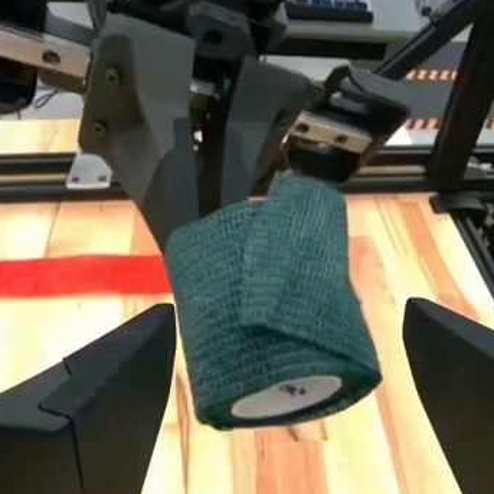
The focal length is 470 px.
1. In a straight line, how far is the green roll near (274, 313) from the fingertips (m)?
I estimate 0.005m.
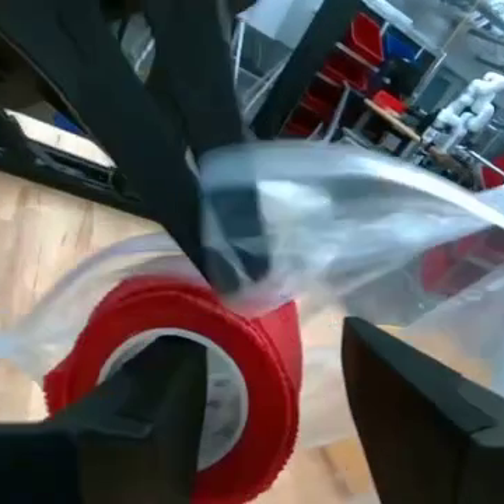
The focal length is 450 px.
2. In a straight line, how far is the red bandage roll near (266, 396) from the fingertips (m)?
I estimate 0.025m.
